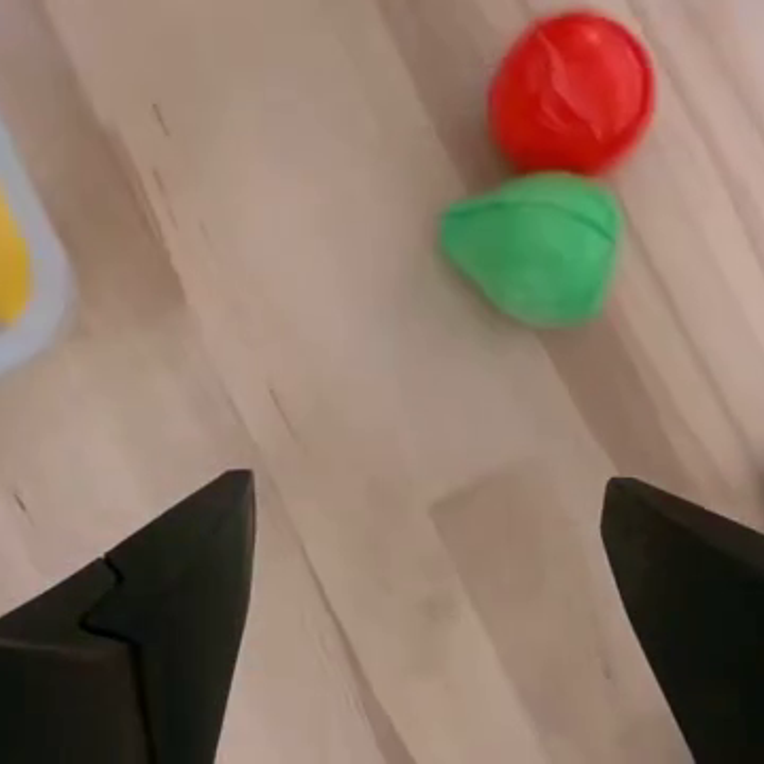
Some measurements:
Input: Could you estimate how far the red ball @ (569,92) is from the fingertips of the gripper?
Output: 6.6in
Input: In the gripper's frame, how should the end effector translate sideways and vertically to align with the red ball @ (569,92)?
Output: right by 2.2in; up by 2.6in
